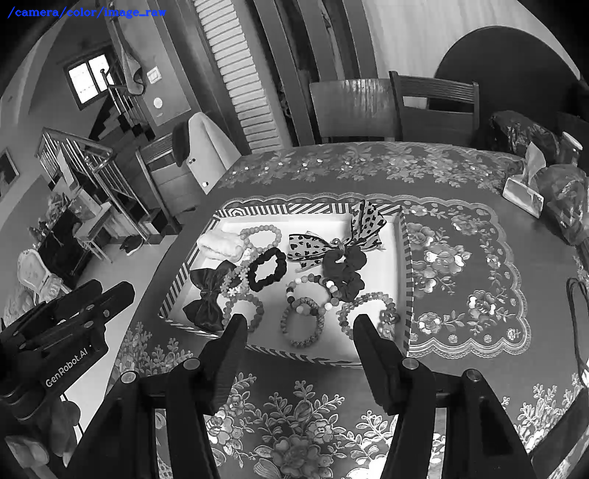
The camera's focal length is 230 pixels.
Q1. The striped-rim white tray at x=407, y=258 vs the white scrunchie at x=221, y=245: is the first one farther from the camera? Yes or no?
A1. no

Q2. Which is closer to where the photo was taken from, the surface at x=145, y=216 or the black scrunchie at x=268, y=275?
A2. the black scrunchie at x=268, y=275

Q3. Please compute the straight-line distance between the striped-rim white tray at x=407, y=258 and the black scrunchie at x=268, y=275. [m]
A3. 0.192 m

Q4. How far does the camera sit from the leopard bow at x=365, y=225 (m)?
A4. 0.296 m

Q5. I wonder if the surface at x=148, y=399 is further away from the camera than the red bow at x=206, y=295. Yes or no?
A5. no

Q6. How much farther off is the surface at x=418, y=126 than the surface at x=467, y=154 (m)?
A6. 0.261 m

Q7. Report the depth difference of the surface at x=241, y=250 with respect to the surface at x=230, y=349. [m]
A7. 0.256 m

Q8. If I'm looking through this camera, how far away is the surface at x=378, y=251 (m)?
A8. 0.306 m

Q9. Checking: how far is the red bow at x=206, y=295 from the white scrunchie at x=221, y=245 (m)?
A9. 0.084 m

